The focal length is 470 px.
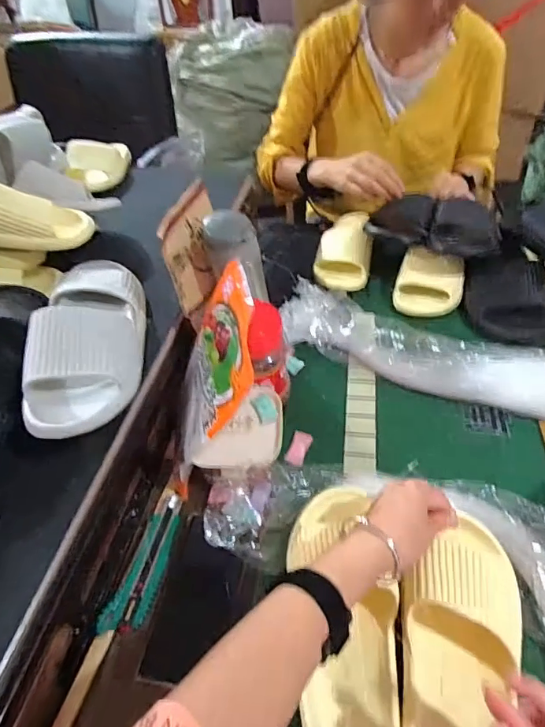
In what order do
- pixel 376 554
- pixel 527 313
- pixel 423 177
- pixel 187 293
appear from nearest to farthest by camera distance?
pixel 376 554
pixel 187 293
pixel 527 313
pixel 423 177

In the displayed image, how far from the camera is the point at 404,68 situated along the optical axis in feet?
2.815

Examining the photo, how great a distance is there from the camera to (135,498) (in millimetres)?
585

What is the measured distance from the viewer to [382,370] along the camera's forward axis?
0.654m

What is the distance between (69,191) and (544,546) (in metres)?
0.780

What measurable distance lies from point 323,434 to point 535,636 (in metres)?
0.296

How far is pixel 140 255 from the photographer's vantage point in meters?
0.796

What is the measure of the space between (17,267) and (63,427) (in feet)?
1.058

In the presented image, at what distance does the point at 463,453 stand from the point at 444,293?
0.940 feet

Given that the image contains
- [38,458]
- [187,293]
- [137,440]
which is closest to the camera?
[38,458]

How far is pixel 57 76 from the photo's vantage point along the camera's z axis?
51.48 inches

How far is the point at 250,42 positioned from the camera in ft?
6.216

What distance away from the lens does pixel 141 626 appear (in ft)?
1.511

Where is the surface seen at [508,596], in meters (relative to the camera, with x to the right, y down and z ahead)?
(0.220, 0.217, 0.439)

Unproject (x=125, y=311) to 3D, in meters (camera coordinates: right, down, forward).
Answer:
(-0.180, -0.063, 0.577)

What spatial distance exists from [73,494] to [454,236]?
661 millimetres

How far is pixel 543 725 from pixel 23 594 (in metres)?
0.399

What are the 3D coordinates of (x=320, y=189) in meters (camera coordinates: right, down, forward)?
(0.093, -0.333, 0.902)

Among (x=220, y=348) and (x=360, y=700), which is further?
(x=220, y=348)

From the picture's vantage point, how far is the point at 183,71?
6.343ft

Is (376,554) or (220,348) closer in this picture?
(376,554)

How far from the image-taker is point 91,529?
464 mm

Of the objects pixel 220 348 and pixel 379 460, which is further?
pixel 379 460
